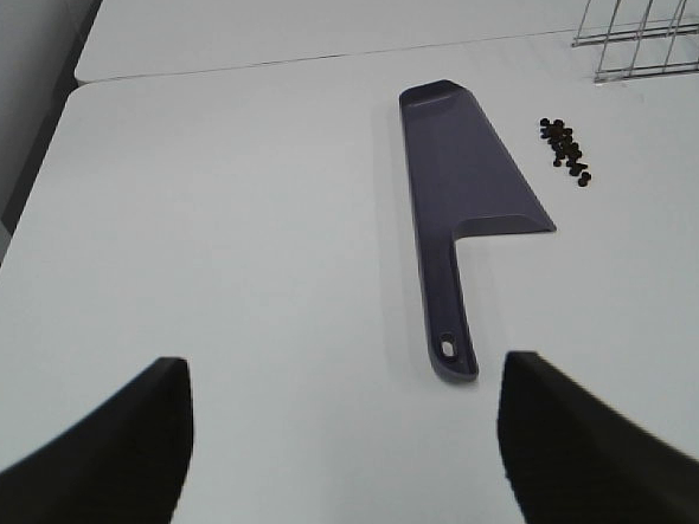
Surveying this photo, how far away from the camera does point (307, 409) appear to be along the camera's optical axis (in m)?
0.378

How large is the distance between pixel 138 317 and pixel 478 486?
261 mm

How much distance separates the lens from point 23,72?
2.066ft

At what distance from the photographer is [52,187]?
0.525m

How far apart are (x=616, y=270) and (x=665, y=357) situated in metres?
0.073

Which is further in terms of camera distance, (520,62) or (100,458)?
(520,62)

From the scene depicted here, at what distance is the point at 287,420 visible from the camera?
1.230 feet

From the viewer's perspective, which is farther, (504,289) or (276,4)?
(276,4)

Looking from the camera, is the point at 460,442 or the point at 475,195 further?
the point at 475,195

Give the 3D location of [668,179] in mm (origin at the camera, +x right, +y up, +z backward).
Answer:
(263, 69, -487)

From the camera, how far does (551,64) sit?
0.596 meters

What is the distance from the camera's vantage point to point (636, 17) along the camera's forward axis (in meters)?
0.641

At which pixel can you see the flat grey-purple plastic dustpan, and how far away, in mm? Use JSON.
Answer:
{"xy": [469, 175], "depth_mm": 499}

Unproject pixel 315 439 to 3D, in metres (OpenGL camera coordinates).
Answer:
(-0.021, -0.110, -0.366)

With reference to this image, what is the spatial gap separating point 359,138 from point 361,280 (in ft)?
0.543

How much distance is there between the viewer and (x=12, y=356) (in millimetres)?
418

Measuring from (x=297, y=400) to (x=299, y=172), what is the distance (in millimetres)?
219

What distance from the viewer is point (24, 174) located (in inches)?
24.30
